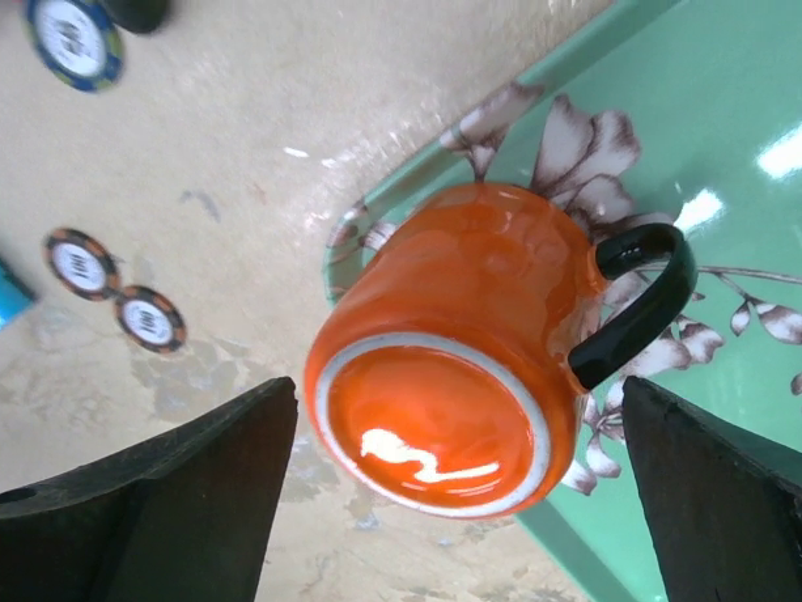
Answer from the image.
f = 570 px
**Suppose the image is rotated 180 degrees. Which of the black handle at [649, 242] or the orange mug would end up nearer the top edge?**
the orange mug

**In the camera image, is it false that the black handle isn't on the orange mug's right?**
yes

